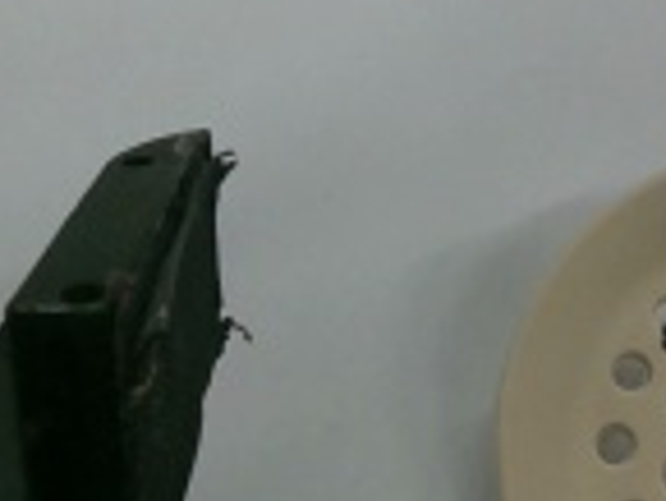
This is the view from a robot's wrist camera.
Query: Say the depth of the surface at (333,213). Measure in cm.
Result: Approx. 21.3 centimeters
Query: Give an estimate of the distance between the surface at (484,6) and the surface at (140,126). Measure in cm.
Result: Approx. 10.2 centimeters
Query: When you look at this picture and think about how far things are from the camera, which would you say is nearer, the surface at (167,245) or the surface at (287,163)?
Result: The surface at (167,245)
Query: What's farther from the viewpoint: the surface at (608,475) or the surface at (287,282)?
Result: The surface at (287,282)
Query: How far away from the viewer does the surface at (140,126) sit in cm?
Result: Approx. 21.9 centimeters
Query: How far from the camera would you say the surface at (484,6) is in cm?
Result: Approx. 26.4 centimeters
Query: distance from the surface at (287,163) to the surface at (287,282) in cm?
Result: Approx. 3.2 centimeters
